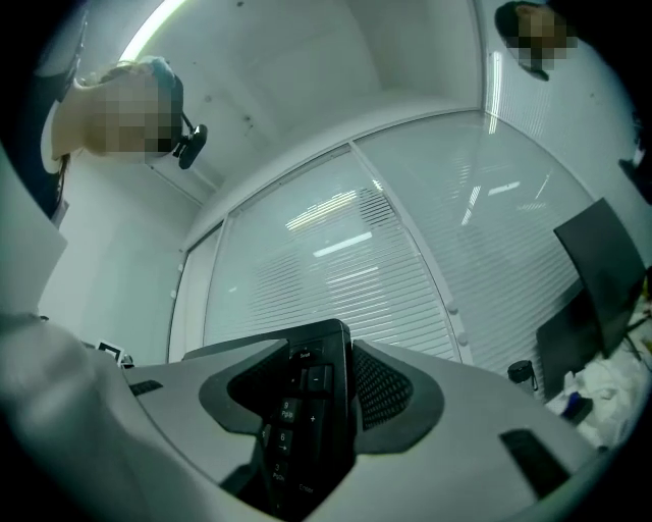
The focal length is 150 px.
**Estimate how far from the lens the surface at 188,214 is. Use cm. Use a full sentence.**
The surface at 188,214 is at a depth of 178.9 centimetres.

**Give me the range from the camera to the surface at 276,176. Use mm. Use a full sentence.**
From the lens, the surface at 276,176 is about 1104 millimetres away.

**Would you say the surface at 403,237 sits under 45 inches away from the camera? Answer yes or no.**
yes

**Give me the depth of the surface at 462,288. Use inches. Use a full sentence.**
The distance from the camera to the surface at 462,288 is 14.4 inches.

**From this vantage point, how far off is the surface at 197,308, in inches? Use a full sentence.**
The depth of the surface at 197,308 is 40.2 inches.

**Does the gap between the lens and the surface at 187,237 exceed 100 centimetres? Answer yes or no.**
yes

